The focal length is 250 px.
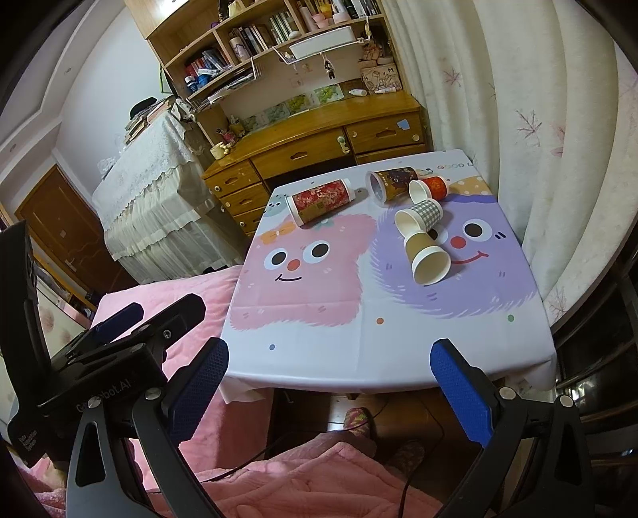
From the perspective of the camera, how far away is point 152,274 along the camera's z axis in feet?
6.798

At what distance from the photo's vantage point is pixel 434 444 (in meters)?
0.771

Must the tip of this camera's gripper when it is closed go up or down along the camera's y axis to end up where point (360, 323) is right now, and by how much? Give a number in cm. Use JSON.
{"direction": "down", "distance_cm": 6.1}

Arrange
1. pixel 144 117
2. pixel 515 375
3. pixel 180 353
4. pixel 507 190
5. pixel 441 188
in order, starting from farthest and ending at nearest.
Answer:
pixel 144 117 → pixel 180 353 → pixel 441 188 → pixel 507 190 → pixel 515 375

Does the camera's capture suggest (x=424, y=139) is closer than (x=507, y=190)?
No

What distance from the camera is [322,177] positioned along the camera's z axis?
84.9cm

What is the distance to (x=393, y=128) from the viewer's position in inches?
39.74

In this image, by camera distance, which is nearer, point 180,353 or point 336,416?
point 180,353

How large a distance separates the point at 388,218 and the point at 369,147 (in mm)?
710

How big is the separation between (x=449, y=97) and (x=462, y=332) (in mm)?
717

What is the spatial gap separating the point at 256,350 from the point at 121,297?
4.720 feet

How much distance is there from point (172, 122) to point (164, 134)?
9.8 cm

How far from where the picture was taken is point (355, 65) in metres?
1.209

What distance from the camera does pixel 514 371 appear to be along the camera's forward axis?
299 millimetres

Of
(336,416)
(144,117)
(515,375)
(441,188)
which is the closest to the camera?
(515,375)

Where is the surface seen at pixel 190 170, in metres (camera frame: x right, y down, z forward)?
(-0.951, -0.703, 1.403)

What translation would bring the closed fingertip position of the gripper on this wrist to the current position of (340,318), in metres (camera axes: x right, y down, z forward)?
(0.025, 0.056, 0.344)

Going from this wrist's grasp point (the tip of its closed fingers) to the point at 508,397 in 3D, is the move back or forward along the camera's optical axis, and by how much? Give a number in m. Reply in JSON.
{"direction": "back", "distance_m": 0.065}

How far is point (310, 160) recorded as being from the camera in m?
1.215

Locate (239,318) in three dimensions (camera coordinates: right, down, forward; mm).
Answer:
(-215, 115, 567)

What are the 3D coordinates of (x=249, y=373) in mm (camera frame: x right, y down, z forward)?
(-163, 215, 463)

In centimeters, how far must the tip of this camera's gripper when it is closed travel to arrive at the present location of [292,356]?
36.0

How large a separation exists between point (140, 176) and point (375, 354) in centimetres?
204.3

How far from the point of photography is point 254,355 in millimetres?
488

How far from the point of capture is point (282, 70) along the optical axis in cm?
128.2

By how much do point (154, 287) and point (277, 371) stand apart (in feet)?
3.644

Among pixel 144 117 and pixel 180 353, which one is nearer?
pixel 180 353
